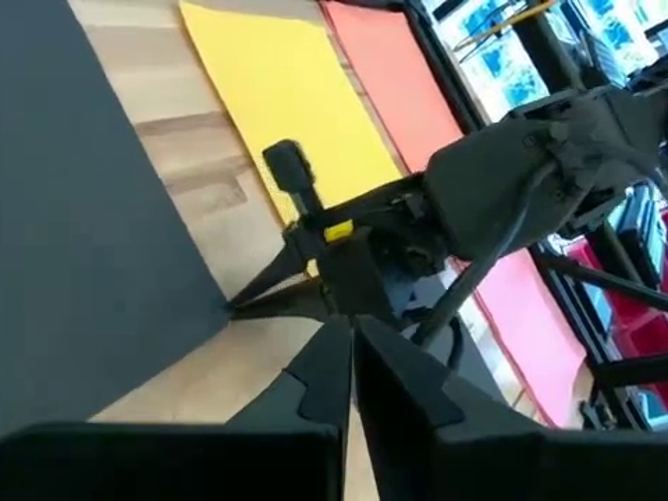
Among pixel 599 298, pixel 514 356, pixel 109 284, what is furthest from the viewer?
pixel 599 298

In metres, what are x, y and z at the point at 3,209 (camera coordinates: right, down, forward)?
(-0.197, -0.025, 0.251)

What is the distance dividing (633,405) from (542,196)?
0.771 metres

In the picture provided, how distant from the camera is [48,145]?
0.284 metres

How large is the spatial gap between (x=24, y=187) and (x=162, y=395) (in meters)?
0.157

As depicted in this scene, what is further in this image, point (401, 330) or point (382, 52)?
point (382, 52)

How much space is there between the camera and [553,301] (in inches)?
31.58

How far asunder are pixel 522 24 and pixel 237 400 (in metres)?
1.103

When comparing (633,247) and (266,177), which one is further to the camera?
(633,247)

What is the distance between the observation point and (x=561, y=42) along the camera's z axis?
105.4 cm

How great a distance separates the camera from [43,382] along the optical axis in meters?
0.235

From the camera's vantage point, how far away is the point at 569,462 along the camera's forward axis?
0.122ft

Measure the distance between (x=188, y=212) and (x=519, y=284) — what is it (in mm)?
564

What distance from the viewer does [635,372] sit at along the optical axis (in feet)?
2.566

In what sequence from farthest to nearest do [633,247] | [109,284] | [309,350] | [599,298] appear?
[633,247], [599,298], [109,284], [309,350]

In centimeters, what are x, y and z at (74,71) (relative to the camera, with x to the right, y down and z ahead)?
(-19.2, -13.2, 31.7)

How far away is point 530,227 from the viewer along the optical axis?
23.6 centimetres

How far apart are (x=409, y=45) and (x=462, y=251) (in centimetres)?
64.6

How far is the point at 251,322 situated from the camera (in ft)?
1.155

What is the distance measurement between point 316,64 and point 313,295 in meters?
0.358

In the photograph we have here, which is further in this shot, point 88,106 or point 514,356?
point 514,356

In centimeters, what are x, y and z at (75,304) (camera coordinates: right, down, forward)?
(-15.8, 3.3, 26.2)

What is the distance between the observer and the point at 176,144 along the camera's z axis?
36.1 centimetres
